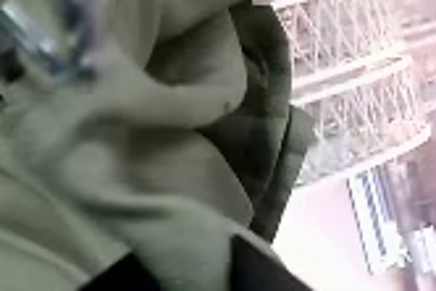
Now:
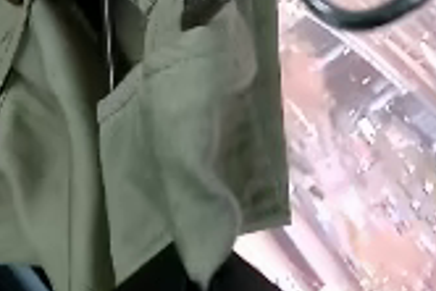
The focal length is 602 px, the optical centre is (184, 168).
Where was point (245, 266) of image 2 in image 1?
on the gripper
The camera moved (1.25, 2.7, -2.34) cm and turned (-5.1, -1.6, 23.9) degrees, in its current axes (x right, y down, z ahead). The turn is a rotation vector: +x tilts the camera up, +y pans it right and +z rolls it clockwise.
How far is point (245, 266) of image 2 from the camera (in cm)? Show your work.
Same point in image 1: it moves with the camera, so can't triangulate
Estimated depth ≈ 16.6 cm
